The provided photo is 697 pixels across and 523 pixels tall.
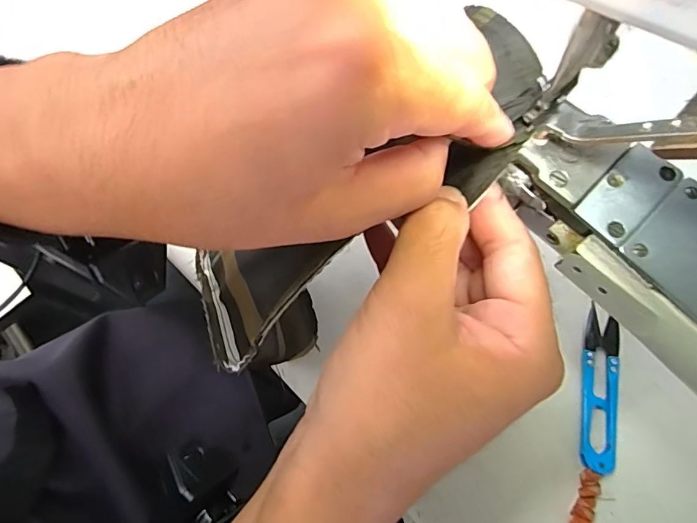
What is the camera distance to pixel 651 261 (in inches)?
6.80

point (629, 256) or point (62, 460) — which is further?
point (62, 460)

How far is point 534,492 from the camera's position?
26.9cm

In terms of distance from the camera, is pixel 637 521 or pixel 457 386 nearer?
pixel 457 386

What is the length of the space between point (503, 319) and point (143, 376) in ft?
1.09

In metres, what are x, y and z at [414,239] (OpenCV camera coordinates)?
(0.023, -0.007, 0.160)

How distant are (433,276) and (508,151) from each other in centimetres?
6.8

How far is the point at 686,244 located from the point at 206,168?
172 mm

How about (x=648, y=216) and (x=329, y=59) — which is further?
(x=648, y=216)

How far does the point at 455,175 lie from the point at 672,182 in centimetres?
8.2

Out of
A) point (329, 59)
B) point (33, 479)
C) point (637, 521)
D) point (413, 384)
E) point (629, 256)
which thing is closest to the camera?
point (329, 59)

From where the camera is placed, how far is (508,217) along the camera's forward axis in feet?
0.60

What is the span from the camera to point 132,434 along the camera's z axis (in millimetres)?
372

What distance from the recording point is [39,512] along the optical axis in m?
0.34

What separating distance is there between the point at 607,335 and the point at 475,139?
0.20m

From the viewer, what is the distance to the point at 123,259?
0.20 m

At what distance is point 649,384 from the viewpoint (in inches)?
11.41

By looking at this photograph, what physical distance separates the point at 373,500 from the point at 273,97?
0.13m

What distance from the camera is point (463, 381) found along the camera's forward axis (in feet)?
0.48

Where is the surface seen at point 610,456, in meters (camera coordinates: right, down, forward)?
(0.149, 0.111, 0.265)

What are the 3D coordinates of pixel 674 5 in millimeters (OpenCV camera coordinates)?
(54, -43, 78)

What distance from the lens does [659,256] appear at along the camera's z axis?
0.17 meters

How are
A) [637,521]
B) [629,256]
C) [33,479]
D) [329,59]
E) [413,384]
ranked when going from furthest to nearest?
[33,479], [637,521], [629,256], [413,384], [329,59]
